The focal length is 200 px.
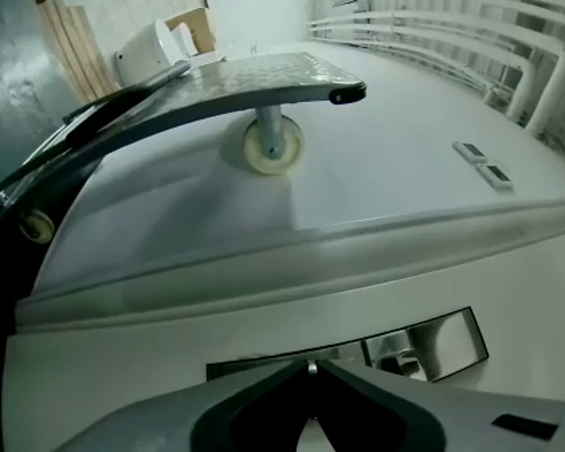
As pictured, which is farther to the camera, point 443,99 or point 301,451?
point 443,99

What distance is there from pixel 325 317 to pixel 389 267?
0.121 metres

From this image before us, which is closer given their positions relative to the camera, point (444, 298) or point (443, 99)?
point (444, 298)

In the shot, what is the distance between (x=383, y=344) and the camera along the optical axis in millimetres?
170

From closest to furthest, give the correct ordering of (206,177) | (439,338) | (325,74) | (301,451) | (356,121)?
(301,451), (439,338), (325,74), (206,177), (356,121)

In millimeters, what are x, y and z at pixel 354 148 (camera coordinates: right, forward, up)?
(179, 493, 203)

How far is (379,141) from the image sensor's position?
50.6 cm

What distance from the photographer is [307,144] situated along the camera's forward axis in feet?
1.741

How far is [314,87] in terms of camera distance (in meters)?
0.285

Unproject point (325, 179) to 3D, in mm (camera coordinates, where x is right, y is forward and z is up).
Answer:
(89, 423, 101)

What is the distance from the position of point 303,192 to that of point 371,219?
0.152 metres

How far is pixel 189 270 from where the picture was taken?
0.982 ft

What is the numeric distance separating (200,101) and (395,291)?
1.262 ft

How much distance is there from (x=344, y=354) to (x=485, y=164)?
0.621 m

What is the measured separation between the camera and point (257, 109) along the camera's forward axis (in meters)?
0.330

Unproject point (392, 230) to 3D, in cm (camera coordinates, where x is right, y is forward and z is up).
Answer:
(16.8, 28.7, -0.2)

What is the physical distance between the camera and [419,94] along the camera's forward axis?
0.799 m

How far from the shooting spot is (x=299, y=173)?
44.8cm

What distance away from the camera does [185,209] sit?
1.431 ft

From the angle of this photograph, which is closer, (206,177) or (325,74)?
(325,74)

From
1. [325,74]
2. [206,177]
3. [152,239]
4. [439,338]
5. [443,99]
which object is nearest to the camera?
[439,338]

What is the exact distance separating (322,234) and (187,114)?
28.0 centimetres

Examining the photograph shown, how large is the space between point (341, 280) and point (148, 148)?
34.27 inches
